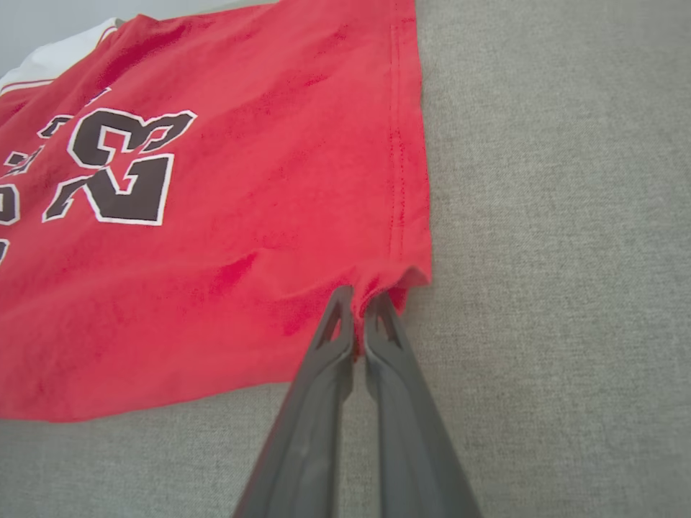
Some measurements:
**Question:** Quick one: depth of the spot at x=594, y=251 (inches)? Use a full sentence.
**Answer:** The z-distance from the camera to the spot at x=594, y=251 is 6 inches.

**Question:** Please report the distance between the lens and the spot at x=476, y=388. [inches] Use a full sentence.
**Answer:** By my estimate, the spot at x=476, y=388 is 5 inches from the camera.

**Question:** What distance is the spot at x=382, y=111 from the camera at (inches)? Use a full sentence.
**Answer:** From the lens, the spot at x=382, y=111 is about 8 inches away.

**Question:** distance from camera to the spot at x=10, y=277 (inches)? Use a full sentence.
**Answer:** The distance from the camera to the spot at x=10, y=277 comes out to 9 inches.

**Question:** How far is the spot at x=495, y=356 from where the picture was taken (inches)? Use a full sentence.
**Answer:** Measured from the camera, the spot at x=495, y=356 is 5 inches away.

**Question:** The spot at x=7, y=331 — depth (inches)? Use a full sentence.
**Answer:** Relative to the camera, the spot at x=7, y=331 sits at a depth of 8 inches.

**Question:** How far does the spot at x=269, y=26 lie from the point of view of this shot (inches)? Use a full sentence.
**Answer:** The spot at x=269, y=26 appears at a camera distance of 11 inches.

